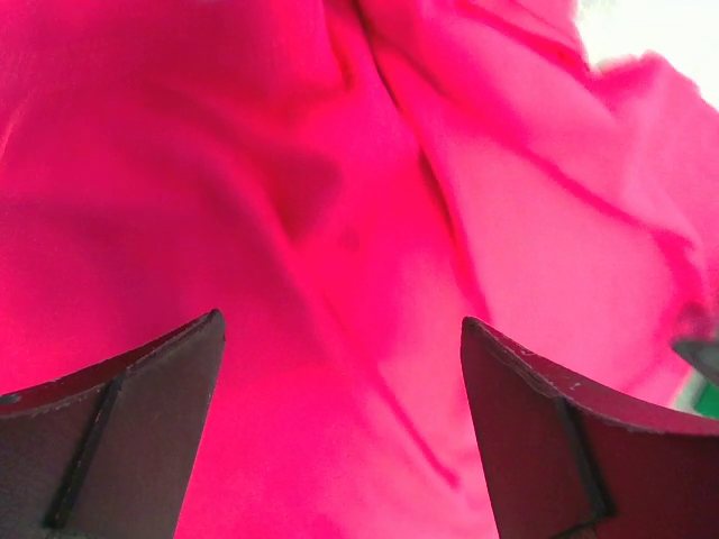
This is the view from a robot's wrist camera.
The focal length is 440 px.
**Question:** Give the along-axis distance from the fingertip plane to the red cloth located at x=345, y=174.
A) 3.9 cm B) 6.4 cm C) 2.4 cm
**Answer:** B

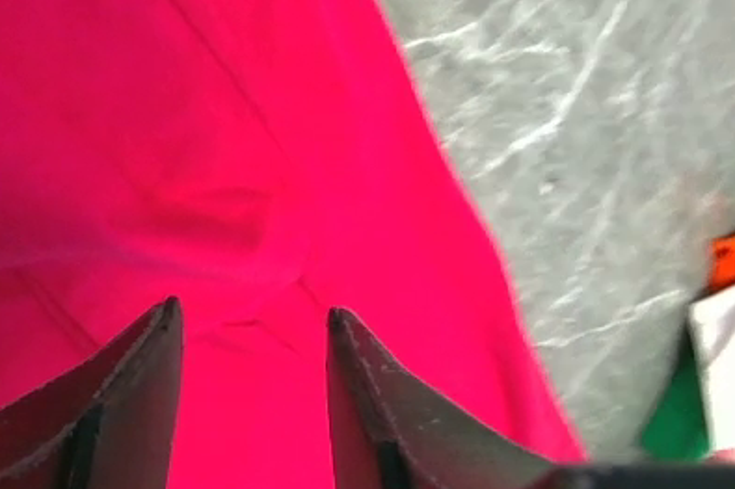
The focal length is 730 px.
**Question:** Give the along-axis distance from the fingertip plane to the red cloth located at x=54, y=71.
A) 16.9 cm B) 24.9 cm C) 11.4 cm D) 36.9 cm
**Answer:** C

